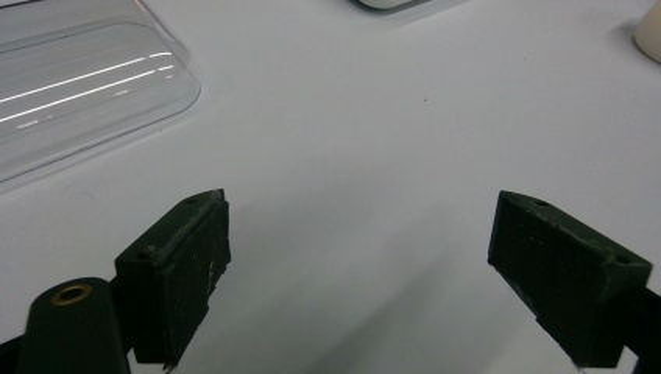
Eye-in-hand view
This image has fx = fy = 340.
<question>Using depth, how far is pixel (296, 265) from pixel (518, 162)?
A: 8.2 cm B: 13.0 cm C: 20.6 cm</question>
<answer>B</answer>
<question>What's the distance from my viewpoint to pixel (401, 179)?
A: 7.6 cm B: 16.6 cm</question>
<answer>B</answer>
<question>Identify whichever of pixel (563, 25) and pixel (30, 145) lies farther from the camera.
A: pixel (563, 25) B: pixel (30, 145)</question>
<answer>A</answer>
<question>What's the depth of pixel (376, 281) in this frame?
A: 63.3 cm B: 29.4 cm C: 6.3 cm D: 13.7 cm</question>
<answer>D</answer>
<question>Is it more than 10 cm from the camera to pixel (660, 173)?
A: Yes B: No</question>
<answer>A</answer>
